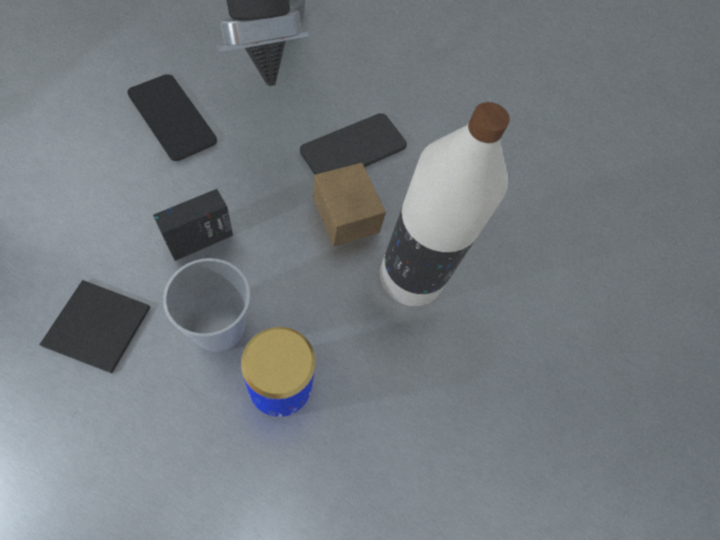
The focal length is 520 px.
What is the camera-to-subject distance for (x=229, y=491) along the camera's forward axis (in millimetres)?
565

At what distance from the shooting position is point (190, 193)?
2.349 ft

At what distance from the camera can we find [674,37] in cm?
98.4

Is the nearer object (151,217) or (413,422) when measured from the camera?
(413,422)

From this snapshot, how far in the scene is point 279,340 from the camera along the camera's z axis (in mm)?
530

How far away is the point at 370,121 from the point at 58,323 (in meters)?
0.504

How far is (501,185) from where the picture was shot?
476 mm

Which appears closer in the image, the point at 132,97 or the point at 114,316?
the point at 114,316

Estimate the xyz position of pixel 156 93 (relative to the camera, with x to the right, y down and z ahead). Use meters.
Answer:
(-0.301, -0.262, 0.772)

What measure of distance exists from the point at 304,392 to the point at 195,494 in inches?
6.49

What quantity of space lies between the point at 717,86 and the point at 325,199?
775mm

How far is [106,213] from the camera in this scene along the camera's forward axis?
0.688 meters

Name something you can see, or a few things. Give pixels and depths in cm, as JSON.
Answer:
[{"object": "tile", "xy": [95, 326], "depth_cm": 61.5}, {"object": "cup", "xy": [208, 302], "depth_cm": 63.8}, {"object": "bottle", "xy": [446, 207], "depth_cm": 47.5}, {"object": "phone", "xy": [354, 145], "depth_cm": 77.5}]

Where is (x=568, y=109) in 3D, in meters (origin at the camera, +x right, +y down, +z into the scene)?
(0.347, -0.268, 0.871)

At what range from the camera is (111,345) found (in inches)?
23.94

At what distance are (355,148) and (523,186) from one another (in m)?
0.261

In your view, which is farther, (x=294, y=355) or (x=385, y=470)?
(x=385, y=470)

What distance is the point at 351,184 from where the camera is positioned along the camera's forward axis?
0.687 metres
